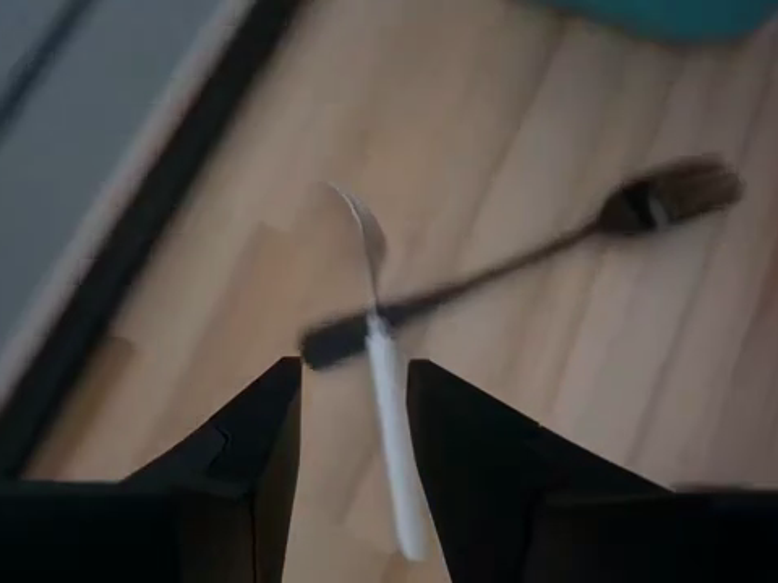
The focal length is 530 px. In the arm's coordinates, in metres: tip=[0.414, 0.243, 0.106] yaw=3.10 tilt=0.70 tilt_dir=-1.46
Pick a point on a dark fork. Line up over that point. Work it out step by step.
Dark fork: at (639, 206)
Going straight down, the gripper lands at: (378, 433)
Offset right in the image: about 0.113 m
Offset up in the image: about 0.089 m
Image right, in the arm's axes = (cos(yaw), sin(yaw)) = (cos(3.10), sin(3.10)) = (-0.999, 0.042)
Image up, in the arm's axes = (-sin(yaw), cos(yaw)) = (-0.042, -0.999)
Move = offset right * image right + offset up * image up = 0.113 * (-0.999, 0.042) + 0.089 * (-0.042, -0.999) = (-0.117, -0.084) m
New position = tip + move = (0.414, 0.243) + (-0.117, -0.084) = (0.297, 0.159) m
Length of the move = sqrt((-0.117)^2 + (-0.084)^2) = 0.144 m
Lined up already (within 0.02 m)? 0.144 >= 0.02, so no
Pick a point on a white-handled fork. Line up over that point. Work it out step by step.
White-handled fork: at (381, 397)
Going straight down, the gripper lands at: (378, 433)
Offset right in the image: about 0.002 m
Offset up in the image: about 0.014 m
Image right, in the arm's axes = (cos(yaw), sin(yaw)) = (cos(3.10), sin(3.10)) = (-0.999, 0.042)
Image up, in the arm's axes = (-sin(yaw), cos(yaw)) = (-0.042, -0.999)
Move = offset right * image right + offset up * image up = 0.002 * (-0.999, 0.042) + 0.014 * (-0.042, -0.999) = (-0.003, -0.014) m
New position = tip + move = (0.414, 0.243) + (-0.003, -0.014) = (0.411, 0.229) m
Length of the move = sqrt((-0.003)^2 + (-0.014)^2) = 0.014 m
Lined up already (within 0.02 m)? 0.014 < 0.02, so yes
